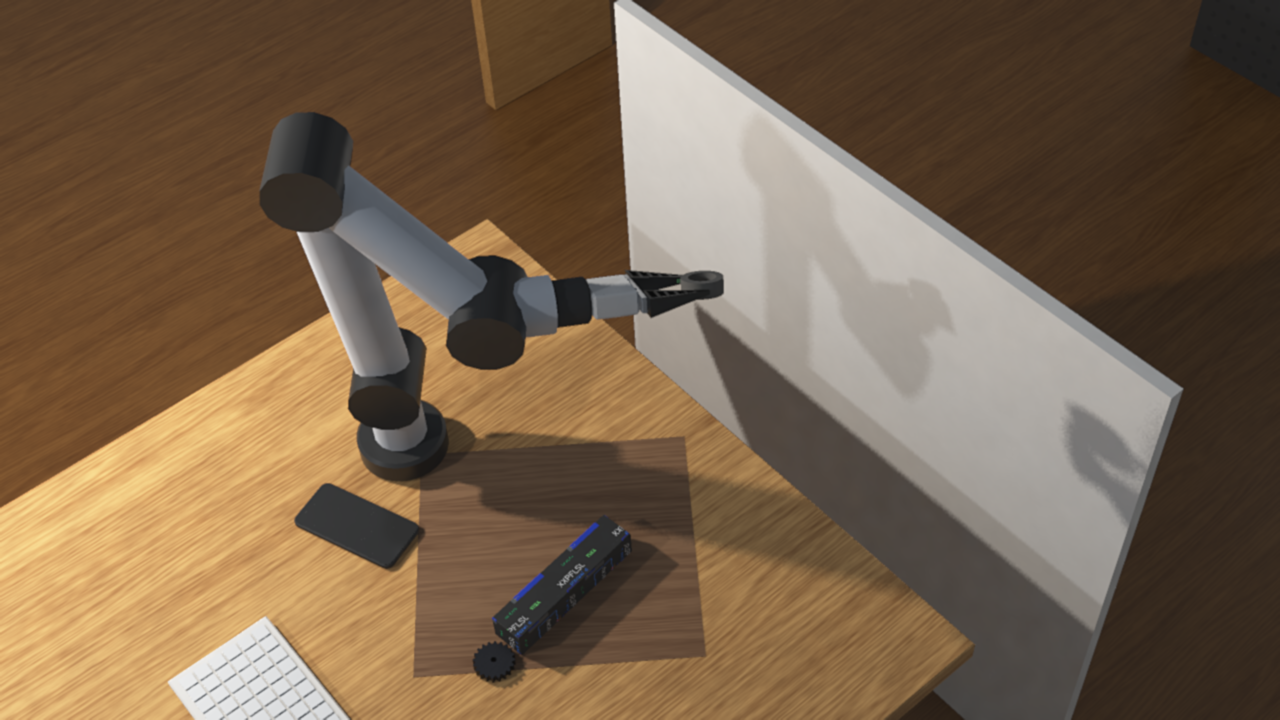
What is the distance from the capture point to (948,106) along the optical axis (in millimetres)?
3486

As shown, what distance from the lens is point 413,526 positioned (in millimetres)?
1958

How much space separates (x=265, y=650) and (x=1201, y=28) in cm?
257.8

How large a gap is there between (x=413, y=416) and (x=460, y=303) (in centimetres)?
25.0

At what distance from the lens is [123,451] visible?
2061mm

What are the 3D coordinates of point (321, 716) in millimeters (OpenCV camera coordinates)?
(-351, 393, 1787)

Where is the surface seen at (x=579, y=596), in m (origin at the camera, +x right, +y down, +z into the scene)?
(-0.070, 0.275, 1.883)

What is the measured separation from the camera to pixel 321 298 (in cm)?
319.0

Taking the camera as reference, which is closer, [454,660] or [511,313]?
[511,313]

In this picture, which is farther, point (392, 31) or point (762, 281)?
point (392, 31)

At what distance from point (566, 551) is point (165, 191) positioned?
1.861 metres

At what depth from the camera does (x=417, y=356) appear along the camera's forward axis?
1936 mm

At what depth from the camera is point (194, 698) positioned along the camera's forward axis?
5.932ft

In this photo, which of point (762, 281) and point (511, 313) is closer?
point (511, 313)

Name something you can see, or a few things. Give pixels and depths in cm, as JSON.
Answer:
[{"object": "gear", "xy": [488, 664], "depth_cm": 182.9}, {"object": "box", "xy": [562, 584], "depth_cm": 186.2}]

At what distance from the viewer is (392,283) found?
2.234 meters

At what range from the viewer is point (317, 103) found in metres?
3.573

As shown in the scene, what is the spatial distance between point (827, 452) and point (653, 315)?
0.761 meters
